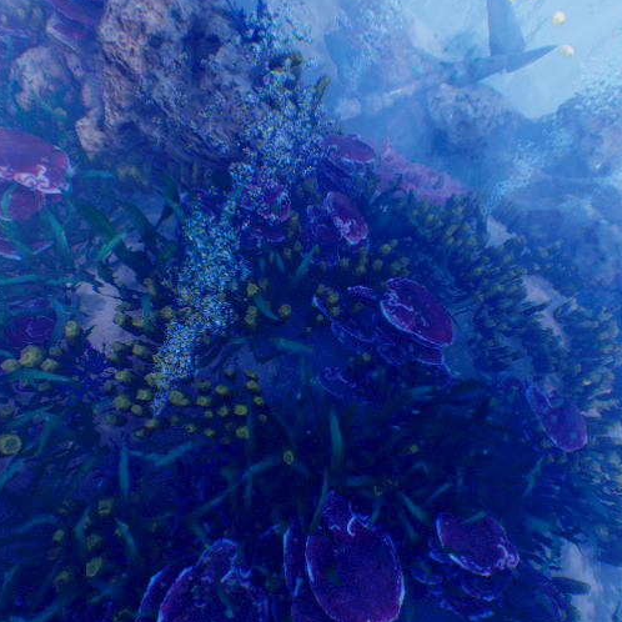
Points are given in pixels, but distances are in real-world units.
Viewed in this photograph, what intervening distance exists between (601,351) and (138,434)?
8.39m

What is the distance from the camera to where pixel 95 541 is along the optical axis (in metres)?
3.68

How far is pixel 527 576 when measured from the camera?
472 centimetres

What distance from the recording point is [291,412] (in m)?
4.69

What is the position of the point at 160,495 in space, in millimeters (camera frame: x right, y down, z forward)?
(-1599, 1979, 4299)

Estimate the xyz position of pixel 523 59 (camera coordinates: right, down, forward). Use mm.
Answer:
(8176, -9594, 15228)

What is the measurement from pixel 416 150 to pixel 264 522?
12746 mm

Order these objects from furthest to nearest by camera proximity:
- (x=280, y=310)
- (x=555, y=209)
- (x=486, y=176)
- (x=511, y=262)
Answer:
(x=486, y=176) → (x=555, y=209) → (x=511, y=262) → (x=280, y=310)

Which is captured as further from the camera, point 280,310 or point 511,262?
point 511,262

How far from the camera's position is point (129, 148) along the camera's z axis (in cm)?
582

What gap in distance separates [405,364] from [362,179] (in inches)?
136

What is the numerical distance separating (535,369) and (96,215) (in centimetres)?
721

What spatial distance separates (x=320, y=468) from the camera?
414 centimetres

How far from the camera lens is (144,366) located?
440 cm

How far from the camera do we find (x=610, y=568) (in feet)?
21.2

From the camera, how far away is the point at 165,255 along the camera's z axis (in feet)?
14.1

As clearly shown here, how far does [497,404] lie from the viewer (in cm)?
556

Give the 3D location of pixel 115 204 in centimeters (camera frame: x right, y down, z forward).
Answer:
(-253, -138, 541)

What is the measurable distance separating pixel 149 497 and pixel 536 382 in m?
6.51

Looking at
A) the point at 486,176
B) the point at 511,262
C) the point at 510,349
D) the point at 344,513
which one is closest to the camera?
the point at 344,513

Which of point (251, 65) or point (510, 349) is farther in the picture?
point (510, 349)

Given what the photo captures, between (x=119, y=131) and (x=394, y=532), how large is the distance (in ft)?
19.6

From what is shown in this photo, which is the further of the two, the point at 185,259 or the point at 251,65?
the point at 251,65
